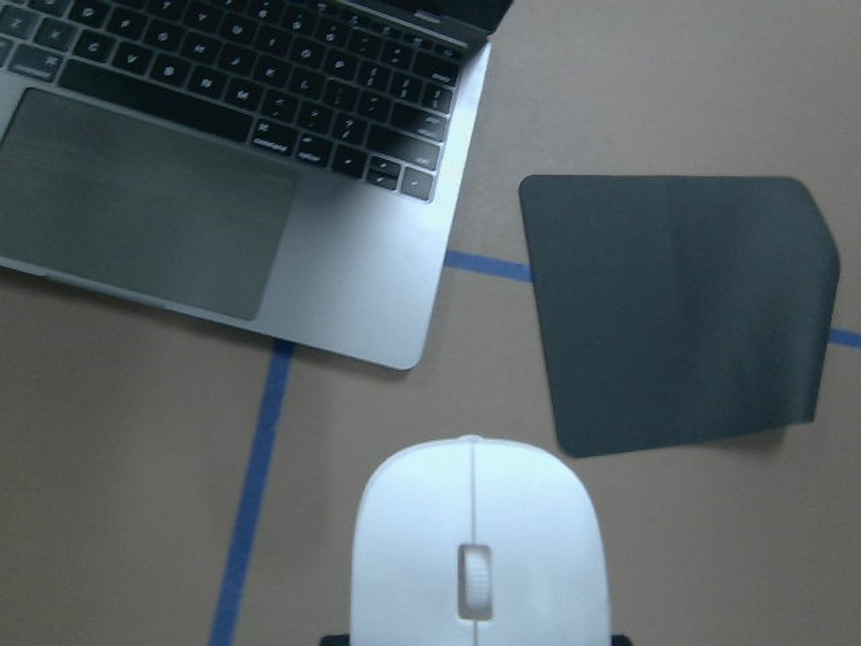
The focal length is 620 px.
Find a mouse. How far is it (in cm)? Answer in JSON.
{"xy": [479, 548], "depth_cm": 12.5}
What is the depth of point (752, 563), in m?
0.347
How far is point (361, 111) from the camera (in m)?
0.345
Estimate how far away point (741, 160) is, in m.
0.414
